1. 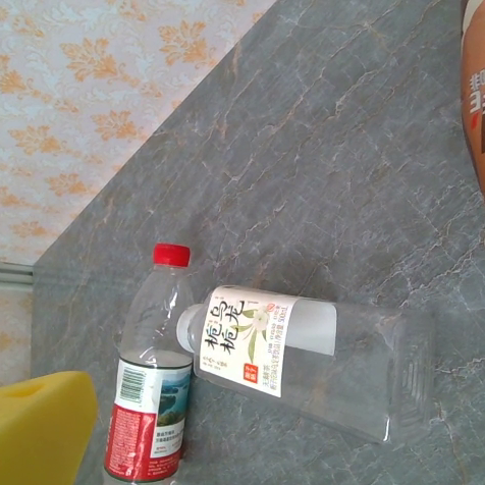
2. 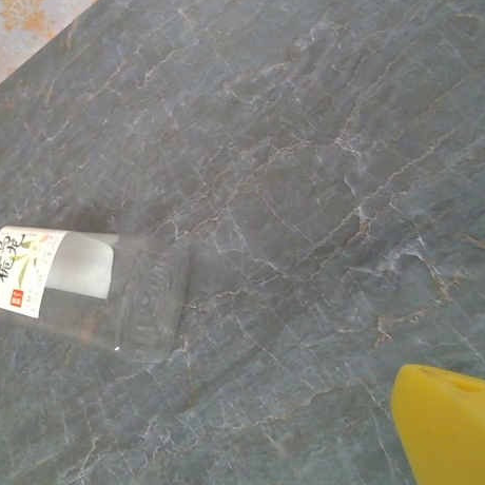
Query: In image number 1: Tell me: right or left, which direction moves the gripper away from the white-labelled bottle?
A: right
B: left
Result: B: left
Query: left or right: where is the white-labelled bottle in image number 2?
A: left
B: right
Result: A: left
